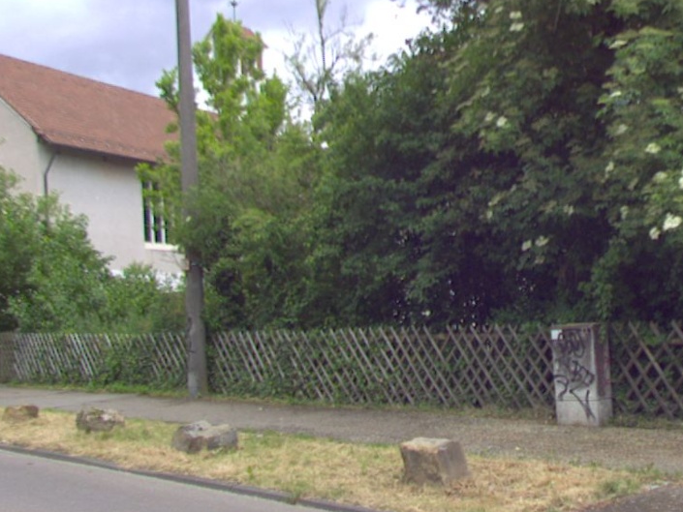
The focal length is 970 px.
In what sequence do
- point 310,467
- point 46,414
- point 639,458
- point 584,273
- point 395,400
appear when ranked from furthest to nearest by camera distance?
point 46,414, point 395,400, point 584,273, point 310,467, point 639,458

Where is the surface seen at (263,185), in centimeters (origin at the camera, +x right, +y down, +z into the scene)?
(-126, -115, 1680)

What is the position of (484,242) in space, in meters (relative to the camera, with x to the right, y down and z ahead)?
(1.97, -0.18, 13.04)

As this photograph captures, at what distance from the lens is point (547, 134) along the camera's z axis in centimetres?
1229

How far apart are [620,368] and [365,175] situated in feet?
15.7

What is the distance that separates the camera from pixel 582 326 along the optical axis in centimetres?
1081

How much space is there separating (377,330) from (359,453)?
17.1ft

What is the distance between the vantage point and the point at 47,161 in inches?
1836

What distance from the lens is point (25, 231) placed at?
83.7 feet

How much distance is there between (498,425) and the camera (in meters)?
11.7

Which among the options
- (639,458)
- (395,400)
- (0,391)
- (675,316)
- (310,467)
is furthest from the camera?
(0,391)

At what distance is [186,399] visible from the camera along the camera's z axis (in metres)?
17.4

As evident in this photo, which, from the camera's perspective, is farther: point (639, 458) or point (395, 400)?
point (395, 400)

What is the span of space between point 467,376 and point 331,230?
11.4 ft

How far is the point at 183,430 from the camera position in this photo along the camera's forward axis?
13.1 m

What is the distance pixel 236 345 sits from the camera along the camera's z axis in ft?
55.3

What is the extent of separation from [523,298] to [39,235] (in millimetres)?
16428

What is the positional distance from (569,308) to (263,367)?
242 inches

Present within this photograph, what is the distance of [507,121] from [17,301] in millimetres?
18204

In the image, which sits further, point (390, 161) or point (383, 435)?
point (390, 161)

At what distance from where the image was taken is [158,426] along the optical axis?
13.8 meters

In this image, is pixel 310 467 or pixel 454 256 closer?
pixel 310 467

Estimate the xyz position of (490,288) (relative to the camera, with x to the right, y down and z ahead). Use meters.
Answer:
(2.13, 0.45, 13.65)
